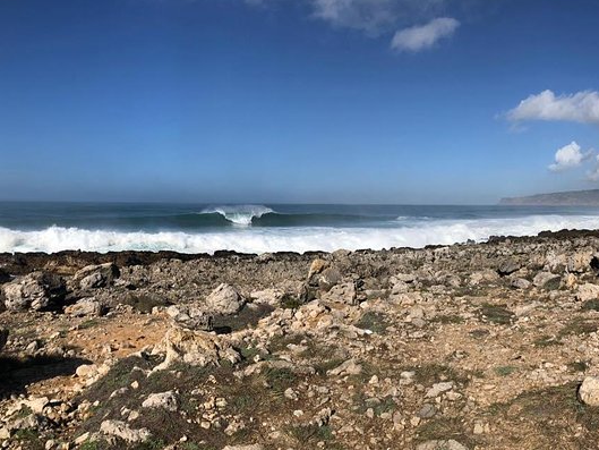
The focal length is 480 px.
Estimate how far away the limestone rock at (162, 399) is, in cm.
526.6
